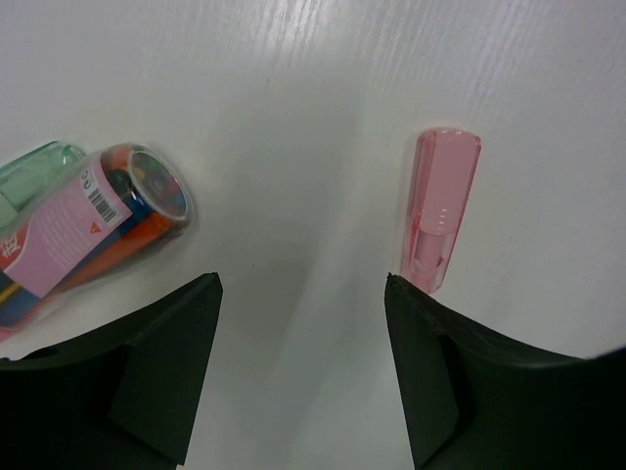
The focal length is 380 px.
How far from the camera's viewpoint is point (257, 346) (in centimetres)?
21.7

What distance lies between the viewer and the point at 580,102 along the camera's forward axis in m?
0.18

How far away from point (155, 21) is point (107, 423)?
15.2cm

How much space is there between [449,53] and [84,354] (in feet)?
0.57

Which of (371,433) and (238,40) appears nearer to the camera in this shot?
(238,40)

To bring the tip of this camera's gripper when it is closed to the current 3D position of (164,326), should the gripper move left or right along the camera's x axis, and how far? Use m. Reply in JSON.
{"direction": "left", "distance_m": 0.032}

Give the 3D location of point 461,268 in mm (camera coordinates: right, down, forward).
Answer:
(78, 18, 207)

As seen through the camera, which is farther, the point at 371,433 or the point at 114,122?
the point at 371,433

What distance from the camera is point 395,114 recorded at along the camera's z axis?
175 millimetres

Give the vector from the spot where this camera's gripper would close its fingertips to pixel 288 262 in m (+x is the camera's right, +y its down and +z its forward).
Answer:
(-0.008, -0.004, 0.050)

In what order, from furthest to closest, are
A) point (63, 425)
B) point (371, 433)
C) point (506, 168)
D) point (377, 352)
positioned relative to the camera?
point (371, 433) → point (377, 352) → point (506, 168) → point (63, 425)

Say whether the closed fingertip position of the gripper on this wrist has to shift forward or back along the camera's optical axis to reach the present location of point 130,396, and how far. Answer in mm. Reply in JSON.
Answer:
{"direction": "back", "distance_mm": 69}

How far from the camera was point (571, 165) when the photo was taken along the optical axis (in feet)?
0.62

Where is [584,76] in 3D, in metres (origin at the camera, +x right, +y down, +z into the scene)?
(0.123, -0.073, 0.174)

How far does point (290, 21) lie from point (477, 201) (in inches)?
4.80

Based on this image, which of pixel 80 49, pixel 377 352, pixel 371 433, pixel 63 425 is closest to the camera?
pixel 63 425

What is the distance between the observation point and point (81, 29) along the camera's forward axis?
0.509 feet

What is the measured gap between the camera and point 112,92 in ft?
0.54

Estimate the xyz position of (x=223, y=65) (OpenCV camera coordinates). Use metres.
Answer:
(-0.040, -0.073, 0.163)

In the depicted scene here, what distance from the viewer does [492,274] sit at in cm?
20.9

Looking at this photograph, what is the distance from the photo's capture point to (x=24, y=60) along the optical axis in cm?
15.8

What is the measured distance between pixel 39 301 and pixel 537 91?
23.7 centimetres

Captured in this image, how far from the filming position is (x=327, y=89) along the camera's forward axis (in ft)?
0.56

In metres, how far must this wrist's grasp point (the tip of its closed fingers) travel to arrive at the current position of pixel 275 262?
0.05

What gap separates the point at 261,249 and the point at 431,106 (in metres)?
0.11

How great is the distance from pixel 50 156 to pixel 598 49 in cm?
24.6
